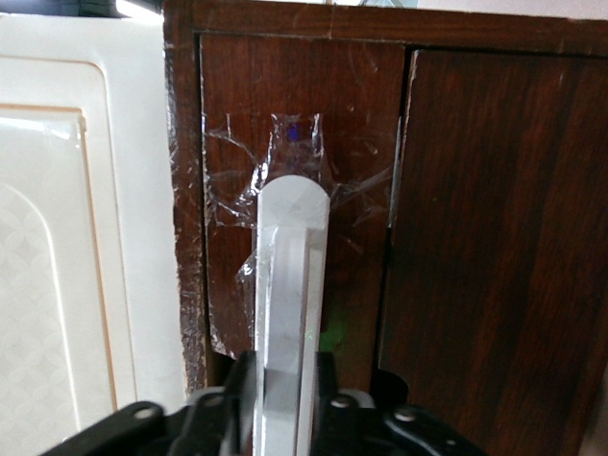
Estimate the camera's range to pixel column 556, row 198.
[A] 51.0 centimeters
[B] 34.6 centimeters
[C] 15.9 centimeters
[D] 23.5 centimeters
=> C
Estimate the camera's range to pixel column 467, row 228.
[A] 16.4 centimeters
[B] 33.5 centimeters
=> A
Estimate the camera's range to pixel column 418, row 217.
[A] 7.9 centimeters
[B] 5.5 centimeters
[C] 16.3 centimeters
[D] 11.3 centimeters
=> C
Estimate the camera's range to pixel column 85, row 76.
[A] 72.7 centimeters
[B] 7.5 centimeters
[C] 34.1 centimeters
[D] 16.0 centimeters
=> D
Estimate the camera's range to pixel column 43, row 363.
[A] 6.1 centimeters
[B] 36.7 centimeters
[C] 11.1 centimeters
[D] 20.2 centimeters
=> D
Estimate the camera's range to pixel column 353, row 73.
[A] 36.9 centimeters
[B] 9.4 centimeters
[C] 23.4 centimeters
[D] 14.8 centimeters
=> D
